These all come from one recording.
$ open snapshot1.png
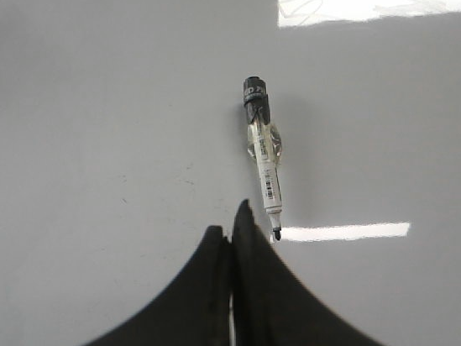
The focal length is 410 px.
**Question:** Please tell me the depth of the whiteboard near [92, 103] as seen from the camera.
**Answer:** Roughly 0.373m

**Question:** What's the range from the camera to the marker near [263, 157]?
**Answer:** Roughly 0.331m

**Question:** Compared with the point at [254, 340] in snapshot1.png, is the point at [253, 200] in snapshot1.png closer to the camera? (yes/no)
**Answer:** No

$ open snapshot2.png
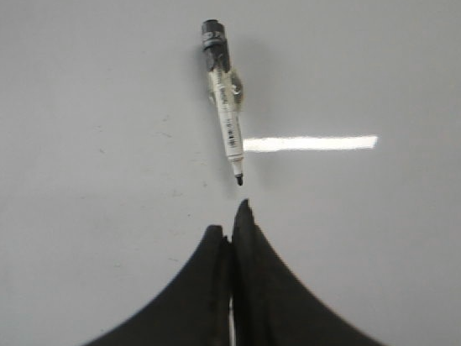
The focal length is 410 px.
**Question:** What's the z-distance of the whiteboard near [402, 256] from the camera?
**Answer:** Roughly 0.365m

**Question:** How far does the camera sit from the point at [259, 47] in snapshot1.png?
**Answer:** Roughly 0.376m

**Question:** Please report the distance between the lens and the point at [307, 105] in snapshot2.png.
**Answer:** Roughly 0.356m

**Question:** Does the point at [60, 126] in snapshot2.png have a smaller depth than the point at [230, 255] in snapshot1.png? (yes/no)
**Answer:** No

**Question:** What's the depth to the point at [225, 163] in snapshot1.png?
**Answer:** Roughly 0.356m

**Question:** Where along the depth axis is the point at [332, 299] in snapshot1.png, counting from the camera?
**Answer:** Roughly 0.330m

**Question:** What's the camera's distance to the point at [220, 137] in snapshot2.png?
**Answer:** Roughly 0.355m

